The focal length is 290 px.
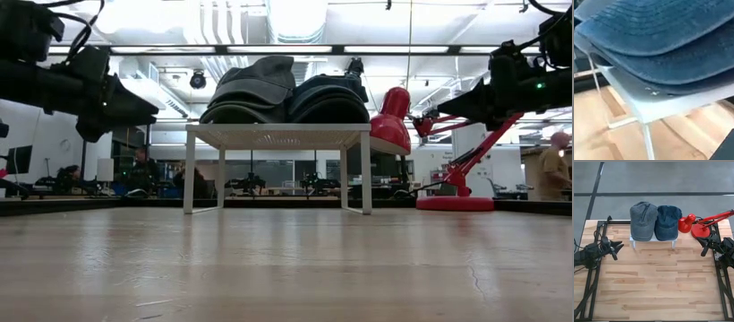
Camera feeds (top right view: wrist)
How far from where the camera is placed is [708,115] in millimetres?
549

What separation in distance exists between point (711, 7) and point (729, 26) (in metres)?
0.024

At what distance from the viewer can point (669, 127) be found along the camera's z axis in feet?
1.732

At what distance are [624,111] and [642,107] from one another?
1.327 feet

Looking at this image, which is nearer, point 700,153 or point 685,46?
point 685,46

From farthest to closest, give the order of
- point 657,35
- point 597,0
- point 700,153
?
point 700,153
point 597,0
point 657,35

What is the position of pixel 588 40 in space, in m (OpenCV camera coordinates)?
(-0.046, -0.029, 0.236)

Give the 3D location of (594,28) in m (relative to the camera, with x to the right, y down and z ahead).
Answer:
(-0.043, -0.038, 0.237)

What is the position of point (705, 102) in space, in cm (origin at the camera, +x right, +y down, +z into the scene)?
(4.2, 1.8, 23.3)

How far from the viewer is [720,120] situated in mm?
520

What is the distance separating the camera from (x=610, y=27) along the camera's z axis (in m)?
0.231

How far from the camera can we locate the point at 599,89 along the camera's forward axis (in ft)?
2.563

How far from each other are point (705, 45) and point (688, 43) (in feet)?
0.044

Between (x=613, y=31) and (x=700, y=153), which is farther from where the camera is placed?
(x=700, y=153)

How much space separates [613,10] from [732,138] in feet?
0.584

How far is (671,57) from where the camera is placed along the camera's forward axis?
0.221m

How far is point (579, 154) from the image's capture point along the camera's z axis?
0.494m

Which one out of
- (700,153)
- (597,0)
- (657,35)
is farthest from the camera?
(700,153)

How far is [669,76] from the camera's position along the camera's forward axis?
218 millimetres

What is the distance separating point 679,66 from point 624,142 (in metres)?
0.312

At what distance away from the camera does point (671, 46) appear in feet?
0.712

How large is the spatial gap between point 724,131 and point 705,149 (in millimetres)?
60
